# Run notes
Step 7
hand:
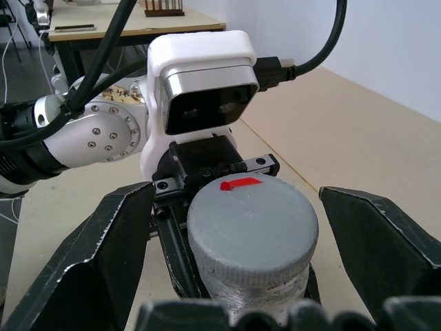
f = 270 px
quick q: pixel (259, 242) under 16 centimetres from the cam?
yep
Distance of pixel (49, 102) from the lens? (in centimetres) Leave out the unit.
20.2
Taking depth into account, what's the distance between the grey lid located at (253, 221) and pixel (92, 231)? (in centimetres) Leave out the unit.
5.4
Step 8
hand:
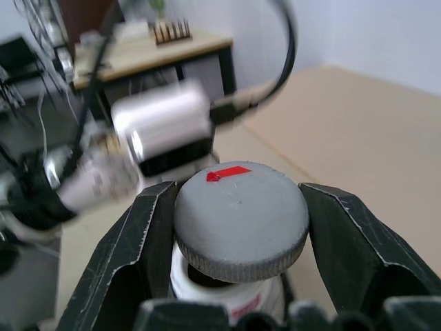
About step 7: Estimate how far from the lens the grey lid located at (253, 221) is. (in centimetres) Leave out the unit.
9.7
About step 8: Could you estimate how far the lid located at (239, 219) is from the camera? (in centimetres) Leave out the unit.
8.7
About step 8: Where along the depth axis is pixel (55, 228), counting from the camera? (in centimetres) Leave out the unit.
26.4
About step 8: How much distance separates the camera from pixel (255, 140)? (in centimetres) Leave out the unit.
54.0
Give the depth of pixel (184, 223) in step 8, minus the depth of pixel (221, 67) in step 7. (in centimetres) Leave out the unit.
-2.6
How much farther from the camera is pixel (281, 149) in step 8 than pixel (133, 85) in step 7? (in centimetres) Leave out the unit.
29.8
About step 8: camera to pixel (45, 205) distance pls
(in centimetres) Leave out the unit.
23.7
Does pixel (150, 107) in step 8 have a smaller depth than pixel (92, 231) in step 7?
nope
